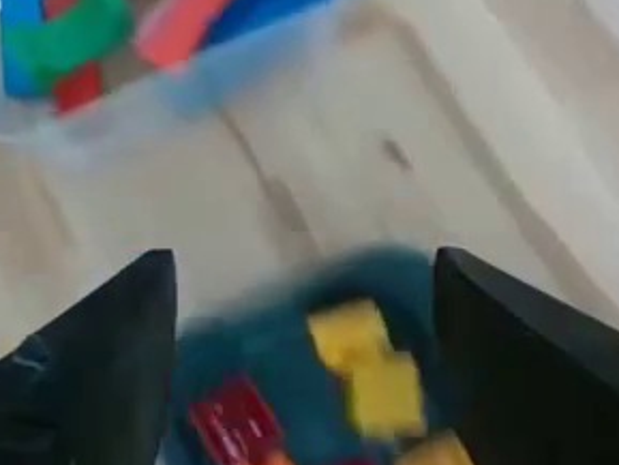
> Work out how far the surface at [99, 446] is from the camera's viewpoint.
The camera is 0.068 meters from the surface at [99, 446].
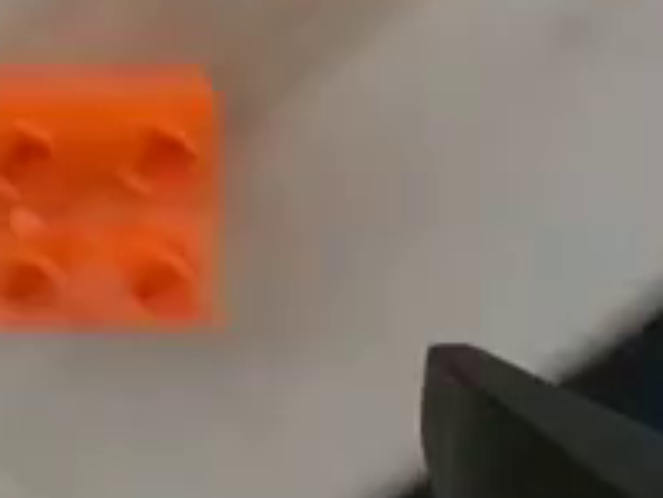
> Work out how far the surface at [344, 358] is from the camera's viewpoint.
The camera is 0.173 meters from the surface at [344, 358].
